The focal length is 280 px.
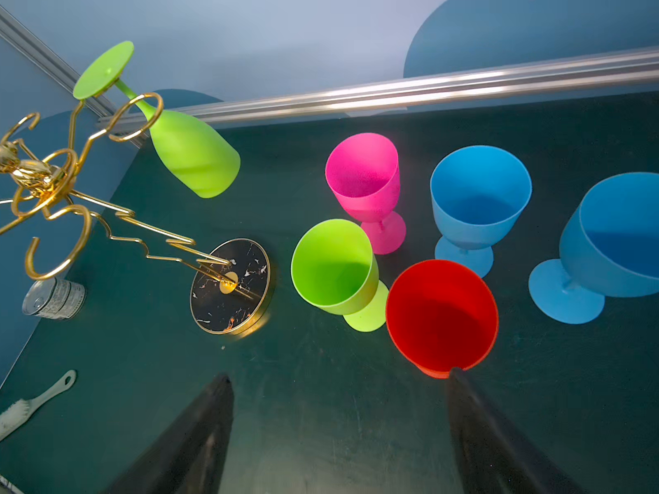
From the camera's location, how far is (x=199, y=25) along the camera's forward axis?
0.474m

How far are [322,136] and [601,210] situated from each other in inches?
17.86

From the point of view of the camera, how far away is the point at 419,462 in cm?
32.6

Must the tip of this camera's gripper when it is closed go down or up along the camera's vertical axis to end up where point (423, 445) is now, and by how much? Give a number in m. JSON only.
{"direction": "down", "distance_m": 0.167}

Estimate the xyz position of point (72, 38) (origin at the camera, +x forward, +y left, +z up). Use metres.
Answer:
(0.564, 0.544, 0.413)

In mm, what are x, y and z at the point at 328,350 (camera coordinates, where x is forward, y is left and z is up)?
(404, 0, -135)

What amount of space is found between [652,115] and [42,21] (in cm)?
109.1

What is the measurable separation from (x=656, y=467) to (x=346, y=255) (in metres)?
0.342

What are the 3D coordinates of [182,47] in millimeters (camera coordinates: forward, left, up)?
(523, 289, 368)

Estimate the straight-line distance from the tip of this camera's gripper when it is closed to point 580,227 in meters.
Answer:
0.235

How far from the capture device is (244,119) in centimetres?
59.4

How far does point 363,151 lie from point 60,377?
0.680 meters

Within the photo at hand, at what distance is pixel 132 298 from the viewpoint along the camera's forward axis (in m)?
0.567

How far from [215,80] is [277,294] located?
451 millimetres

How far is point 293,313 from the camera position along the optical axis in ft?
1.454

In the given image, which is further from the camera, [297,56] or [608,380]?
[297,56]

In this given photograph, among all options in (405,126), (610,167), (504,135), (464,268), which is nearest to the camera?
(464,268)

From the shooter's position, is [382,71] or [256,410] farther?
[382,71]

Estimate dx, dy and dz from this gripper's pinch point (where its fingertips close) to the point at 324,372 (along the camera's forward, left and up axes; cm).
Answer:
(29.7, 0.6, -11.7)

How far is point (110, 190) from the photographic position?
749mm

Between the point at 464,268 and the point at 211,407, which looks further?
the point at 464,268

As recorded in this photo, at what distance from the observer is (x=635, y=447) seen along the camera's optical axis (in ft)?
0.904

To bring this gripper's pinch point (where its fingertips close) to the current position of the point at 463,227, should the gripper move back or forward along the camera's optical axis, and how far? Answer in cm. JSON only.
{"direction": "forward", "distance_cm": 15.2}

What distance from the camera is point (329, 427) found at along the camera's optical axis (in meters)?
0.369

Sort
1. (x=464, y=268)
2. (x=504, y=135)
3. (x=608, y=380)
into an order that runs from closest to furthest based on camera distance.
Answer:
(x=464, y=268)
(x=608, y=380)
(x=504, y=135)

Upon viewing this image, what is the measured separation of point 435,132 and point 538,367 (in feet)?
1.184

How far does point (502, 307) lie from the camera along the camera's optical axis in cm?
35.4
